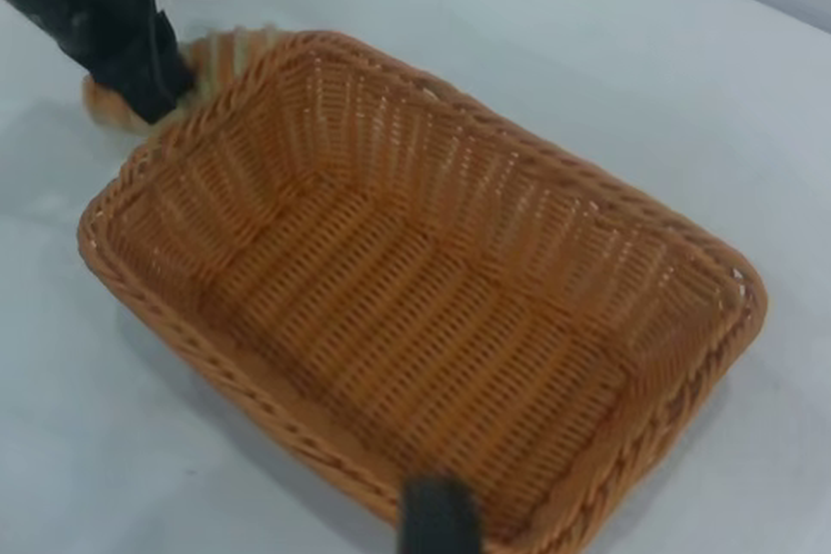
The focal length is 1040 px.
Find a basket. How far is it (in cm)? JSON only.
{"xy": [424, 281], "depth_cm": 57.9}
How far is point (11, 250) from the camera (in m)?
0.643
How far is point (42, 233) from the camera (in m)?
0.647
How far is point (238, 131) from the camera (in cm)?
57.5
